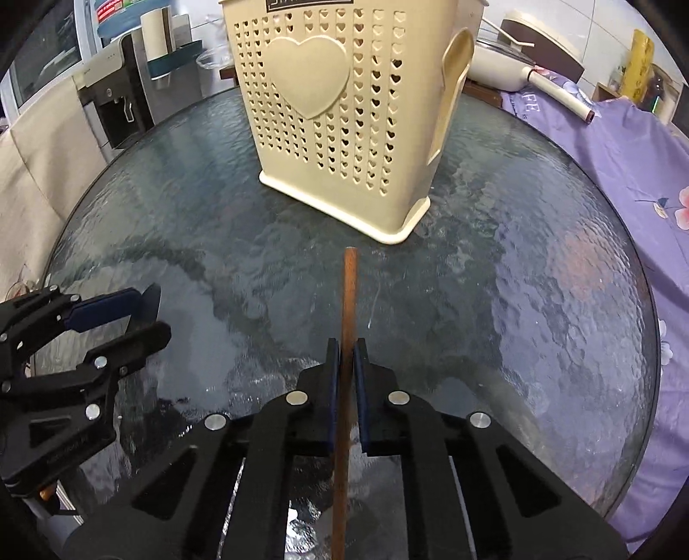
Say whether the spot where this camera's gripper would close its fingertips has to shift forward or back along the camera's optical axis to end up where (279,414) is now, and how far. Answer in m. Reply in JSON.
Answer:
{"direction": "back", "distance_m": 0.060}

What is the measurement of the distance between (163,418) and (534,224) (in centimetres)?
31.3

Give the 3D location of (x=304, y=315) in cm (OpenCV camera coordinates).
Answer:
(-2.2, 2.0, 14.4)

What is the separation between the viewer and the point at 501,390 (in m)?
0.12

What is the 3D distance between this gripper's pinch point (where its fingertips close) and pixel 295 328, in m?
0.03

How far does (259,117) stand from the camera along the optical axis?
15.2cm

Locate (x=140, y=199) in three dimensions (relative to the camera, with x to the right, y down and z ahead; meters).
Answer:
(-0.215, -0.084, 0.210)

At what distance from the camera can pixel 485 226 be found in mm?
185

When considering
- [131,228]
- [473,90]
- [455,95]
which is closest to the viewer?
[455,95]

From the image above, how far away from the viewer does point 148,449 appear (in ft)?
0.31

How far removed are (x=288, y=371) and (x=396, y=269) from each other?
0.287ft

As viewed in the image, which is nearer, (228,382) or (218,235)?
(228,382)

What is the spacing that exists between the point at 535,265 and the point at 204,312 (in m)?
0.23

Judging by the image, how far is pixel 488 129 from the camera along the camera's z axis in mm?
302

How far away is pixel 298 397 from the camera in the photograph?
0.08 m

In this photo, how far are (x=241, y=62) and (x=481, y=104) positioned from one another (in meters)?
0.46

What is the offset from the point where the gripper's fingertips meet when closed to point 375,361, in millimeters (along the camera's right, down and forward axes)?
(15, 6, 2)

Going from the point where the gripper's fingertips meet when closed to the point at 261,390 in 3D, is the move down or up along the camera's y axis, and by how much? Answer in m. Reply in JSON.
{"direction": "down", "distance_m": 0.020}

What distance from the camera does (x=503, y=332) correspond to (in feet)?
0.46

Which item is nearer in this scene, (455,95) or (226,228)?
(455,95)

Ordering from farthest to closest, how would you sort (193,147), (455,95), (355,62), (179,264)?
(193,147) → (179,264) → (455,95) → (355,62)

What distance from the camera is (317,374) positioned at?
0.09m

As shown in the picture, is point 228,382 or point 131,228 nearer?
point 228,382

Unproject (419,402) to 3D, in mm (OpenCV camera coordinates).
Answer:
(24, 39, 75)

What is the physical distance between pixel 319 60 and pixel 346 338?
0.461 feet

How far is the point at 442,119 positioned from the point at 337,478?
193 millimetres

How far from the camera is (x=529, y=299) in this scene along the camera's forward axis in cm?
15.1
